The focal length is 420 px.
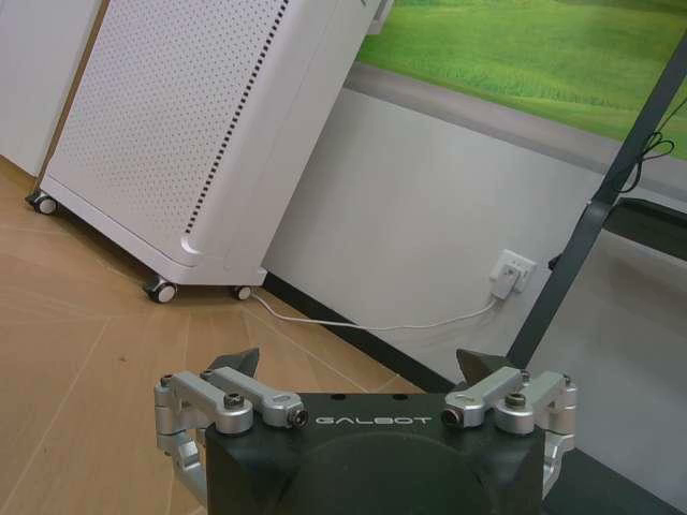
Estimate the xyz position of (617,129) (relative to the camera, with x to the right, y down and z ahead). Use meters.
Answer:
(0.666, -0.315, 0.993)

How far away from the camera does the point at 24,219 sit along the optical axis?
3.283 feet

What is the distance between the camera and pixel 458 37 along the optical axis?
45.72 inches

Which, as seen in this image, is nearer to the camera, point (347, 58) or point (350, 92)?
point (347, 58)

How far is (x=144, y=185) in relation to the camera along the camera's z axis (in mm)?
937

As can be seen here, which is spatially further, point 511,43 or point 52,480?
point 511,43

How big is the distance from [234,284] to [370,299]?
39.3 cm

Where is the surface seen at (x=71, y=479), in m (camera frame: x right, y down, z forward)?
(-0.268, 0.219, 0.418)

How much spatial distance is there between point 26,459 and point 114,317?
370mm

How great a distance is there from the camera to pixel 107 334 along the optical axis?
0.70 m

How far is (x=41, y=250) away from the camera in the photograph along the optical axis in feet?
2.90

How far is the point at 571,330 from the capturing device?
1011mm

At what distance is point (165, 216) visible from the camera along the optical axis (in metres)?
0.90

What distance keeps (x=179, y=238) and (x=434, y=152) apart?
714 mm

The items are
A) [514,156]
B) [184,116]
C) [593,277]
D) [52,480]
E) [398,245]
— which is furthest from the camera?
[398,245]

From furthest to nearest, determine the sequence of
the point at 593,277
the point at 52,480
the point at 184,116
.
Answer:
the point at 593,277
the point at 184,116
the point at 52,480

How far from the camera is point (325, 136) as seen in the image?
51.68 inches

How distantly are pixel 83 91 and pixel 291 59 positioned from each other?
1.893 feet

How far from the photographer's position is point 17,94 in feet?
3.76

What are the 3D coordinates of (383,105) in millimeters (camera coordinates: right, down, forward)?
(134, -460, 1240)

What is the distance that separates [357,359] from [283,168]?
54.0 centimetres

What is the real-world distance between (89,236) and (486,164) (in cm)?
106.0

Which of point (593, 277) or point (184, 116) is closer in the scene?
point (184, 116)
